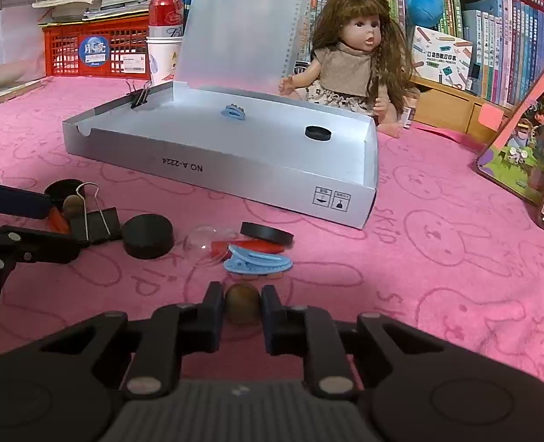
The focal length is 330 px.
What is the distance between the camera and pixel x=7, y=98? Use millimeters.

Roughly 462 millimeters from the viewpoint.

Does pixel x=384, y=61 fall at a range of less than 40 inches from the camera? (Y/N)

Y

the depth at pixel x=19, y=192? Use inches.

Looks like 6.8 inches.

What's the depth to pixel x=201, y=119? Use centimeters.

It's 40.3 centimeters away.

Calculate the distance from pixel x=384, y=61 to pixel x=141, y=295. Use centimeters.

Estimated: 48.8 centimeters.

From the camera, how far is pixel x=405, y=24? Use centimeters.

51.0 centimeters, roughly.

